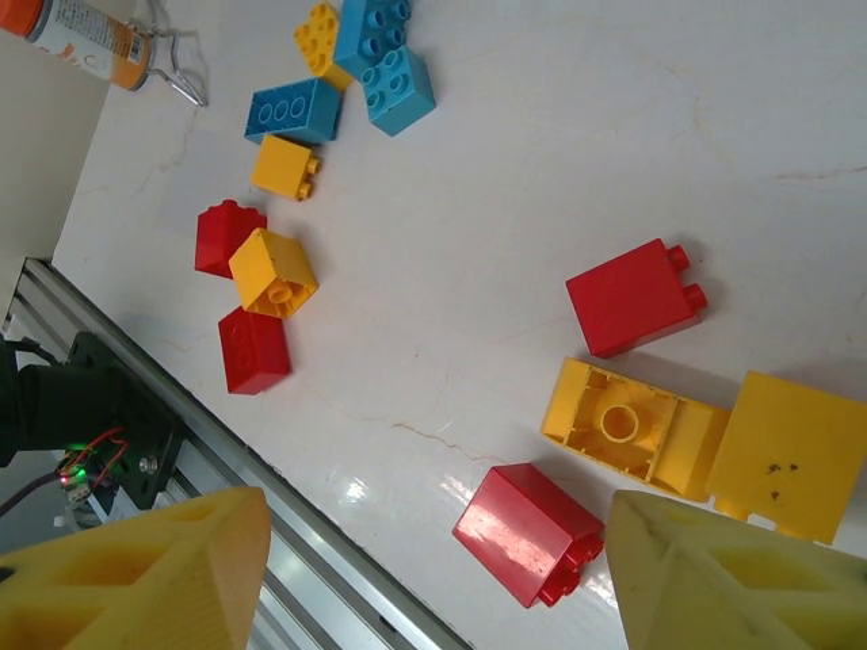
### my fingertips and the long blue brick near (371,33): how far apart (inches)? Round it.
11 in

### Check whether the end effector's approach axis comes within 2 in of the yellow-orange lego near (275,280). Answer yes or no.
no

### Is the separation between the red lego near (522,527) and the tool tip below 2.8 in? Answer yes or no.
no

### After a 4 in push forward along its pointing axis, is the end effector still shy of the yellow-orange lego near (275,280)? Answer yes or no.
yes

